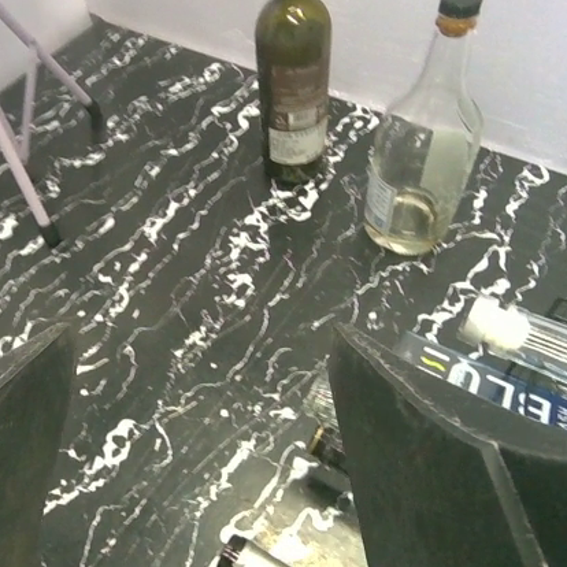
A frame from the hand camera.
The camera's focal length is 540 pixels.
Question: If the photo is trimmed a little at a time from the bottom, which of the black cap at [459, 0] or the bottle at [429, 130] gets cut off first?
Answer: the bottle

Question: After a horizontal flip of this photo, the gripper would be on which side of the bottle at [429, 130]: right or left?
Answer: right

